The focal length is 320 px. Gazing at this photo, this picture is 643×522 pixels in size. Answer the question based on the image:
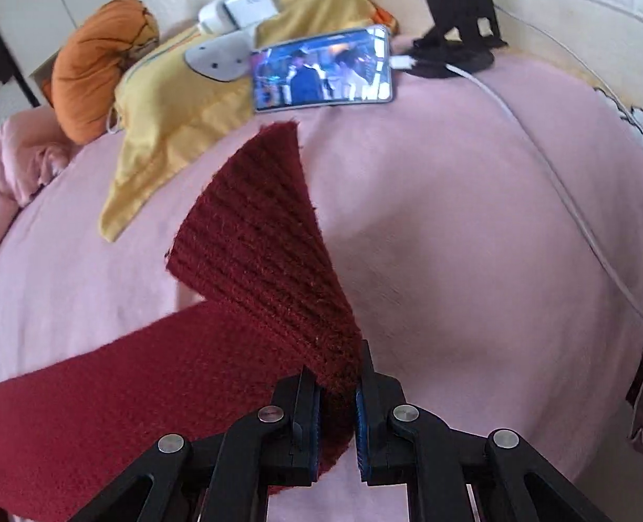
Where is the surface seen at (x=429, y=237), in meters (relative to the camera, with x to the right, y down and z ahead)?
(0.060, -0.013, 0.172)

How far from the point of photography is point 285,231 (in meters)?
0.095

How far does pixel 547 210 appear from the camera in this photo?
0.157 m

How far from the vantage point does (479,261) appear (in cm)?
15.4

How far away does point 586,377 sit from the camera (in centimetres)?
10.2

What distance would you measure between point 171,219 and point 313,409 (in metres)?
0.247

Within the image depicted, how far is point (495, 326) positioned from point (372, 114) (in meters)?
0.205

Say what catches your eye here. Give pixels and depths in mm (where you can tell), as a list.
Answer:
- yellow cloth (177, 104): 300 mm
- white cable (571, 204)
- sheet (467, 226): 168 mm
- lit phone (322, 70): 280 mm
- orange cushion (94, 61): 497 mm

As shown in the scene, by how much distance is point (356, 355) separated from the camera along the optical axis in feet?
0.316

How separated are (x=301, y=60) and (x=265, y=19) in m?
0.095

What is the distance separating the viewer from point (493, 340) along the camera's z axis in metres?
0.129

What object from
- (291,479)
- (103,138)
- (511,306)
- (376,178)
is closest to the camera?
(291,479)

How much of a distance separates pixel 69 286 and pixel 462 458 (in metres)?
0.384

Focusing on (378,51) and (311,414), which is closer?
(311,414)

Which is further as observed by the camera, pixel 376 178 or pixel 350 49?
pixel 350 49

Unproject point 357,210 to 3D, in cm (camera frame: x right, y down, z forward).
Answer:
(2.2, -3.1, 19.9)

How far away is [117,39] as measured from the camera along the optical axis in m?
0.501

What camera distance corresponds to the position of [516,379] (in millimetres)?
115
